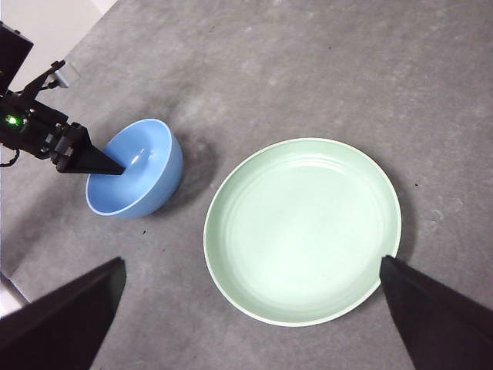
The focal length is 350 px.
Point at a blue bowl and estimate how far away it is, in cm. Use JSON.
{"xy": [135, 173], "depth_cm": 48.4}
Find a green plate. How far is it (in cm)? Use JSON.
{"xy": [303, 227], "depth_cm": 36.7}
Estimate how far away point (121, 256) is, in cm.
43.8
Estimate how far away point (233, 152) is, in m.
0.46
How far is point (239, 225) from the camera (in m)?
0.39
